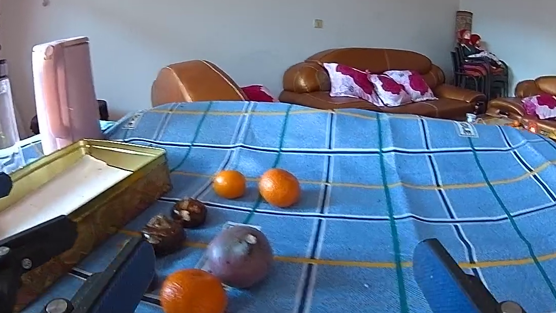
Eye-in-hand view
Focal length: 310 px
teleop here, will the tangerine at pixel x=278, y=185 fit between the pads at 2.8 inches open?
yes
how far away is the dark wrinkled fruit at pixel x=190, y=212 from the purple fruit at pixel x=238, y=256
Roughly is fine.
Approximately 12 centimeters.
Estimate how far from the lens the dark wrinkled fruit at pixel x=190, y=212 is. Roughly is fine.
Maybe 31 centimeters.
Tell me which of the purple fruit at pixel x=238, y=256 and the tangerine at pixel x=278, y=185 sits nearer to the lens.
The purple fruit.
